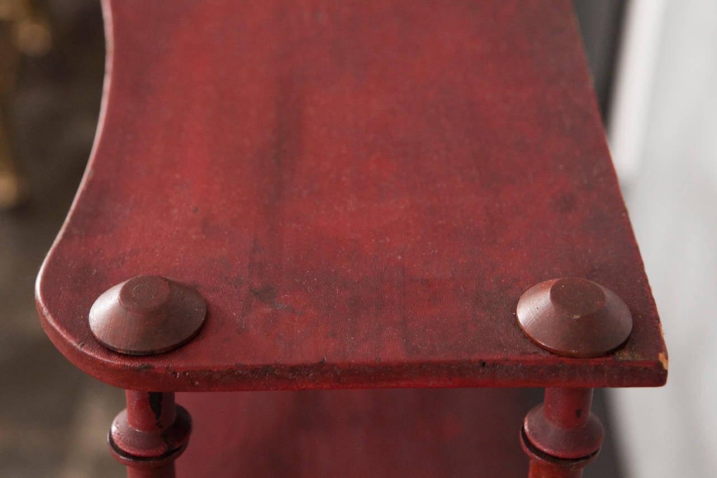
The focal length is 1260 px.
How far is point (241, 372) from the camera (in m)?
0.489
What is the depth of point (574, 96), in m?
0.621
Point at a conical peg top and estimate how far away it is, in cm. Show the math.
Position in the image: (147, 316)
Endpoints: (89, 321), (206, 309)
Apparent size = sqrt((206 - 89)^2 + (321 - 309)^2) = 118 px
True size: about 4.6 cm
Distance from the camera = focal length * true size / apparent size = 1260 * 4.6 / 118 = 49.1 cm
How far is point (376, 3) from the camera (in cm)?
67.8
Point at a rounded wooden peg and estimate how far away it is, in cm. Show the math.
Position in the image: (573, 317)
Endpoints: (517, 307), (631, 327)
Apparent size = sqrt((631 - 517)^2 + (327 - 307)^2) = 116 px
True size: about 4.4 cm
Distance from the camera = focal length * true size / apparent size = 1260 * 4.4 / 116 = 47.8 cm
